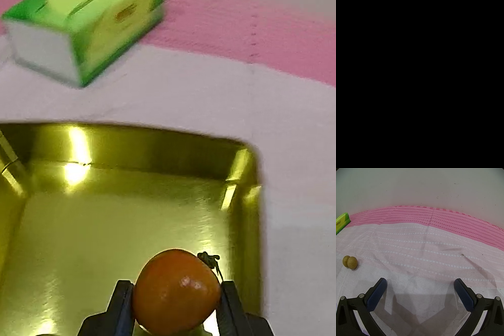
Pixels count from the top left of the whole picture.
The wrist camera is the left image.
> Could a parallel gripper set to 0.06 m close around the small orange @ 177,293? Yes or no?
yes
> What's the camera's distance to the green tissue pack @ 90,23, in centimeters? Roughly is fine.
It's 20 cm away.
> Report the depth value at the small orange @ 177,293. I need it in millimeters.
It's about 103 mm away.
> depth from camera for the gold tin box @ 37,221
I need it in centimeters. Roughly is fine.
It's roughly 19 cm from the lens.
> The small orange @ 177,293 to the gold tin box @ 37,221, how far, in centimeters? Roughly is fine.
13 cm
